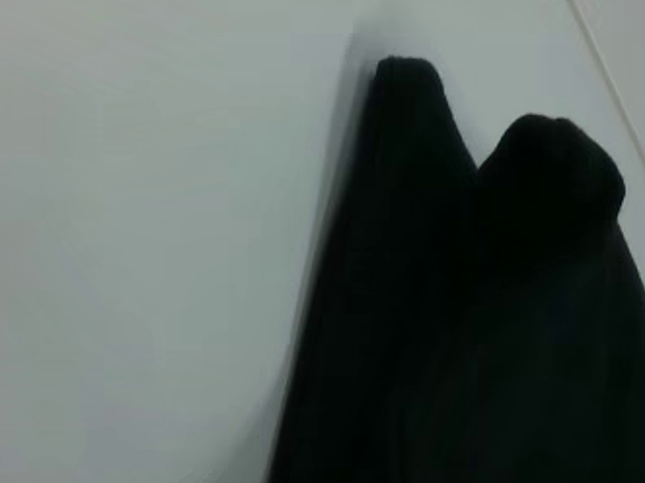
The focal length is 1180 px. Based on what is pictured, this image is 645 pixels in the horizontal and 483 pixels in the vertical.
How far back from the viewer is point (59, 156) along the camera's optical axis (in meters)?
0.18

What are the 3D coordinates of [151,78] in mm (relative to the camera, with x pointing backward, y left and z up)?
(-201, 29, 28)

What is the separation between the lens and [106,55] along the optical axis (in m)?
0.19

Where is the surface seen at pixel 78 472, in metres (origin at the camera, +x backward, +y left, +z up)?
(-0.170, 0.035, -0.034)

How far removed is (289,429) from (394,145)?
7.4 centimetres

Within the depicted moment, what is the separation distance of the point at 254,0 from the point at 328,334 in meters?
0.07

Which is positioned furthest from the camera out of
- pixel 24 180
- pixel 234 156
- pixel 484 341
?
pixel 484 341

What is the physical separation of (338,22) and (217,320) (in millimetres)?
84

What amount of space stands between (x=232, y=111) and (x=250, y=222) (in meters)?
0.02

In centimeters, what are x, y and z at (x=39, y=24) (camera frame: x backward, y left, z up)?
(-18.0, 4.3, 3.3)

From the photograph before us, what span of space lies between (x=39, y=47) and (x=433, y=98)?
11.8 centimetres

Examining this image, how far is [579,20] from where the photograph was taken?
39.1 cm

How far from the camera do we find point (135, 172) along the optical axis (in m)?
0.19

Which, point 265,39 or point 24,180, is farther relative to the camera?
point 265,39

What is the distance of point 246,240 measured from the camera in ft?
0.71

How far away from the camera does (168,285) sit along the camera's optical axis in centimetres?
19.5

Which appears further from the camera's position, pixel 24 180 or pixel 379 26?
pixel 379 26

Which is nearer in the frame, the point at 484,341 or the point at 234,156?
the point at 234,156

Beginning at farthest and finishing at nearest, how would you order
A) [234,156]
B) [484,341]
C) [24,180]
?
[484,341] → [234,156] → [24,180]

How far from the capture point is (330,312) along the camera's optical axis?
23.2 centimetres

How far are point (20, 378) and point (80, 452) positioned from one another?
0.61 inches

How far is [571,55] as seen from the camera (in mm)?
380

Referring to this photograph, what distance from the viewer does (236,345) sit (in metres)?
0.21
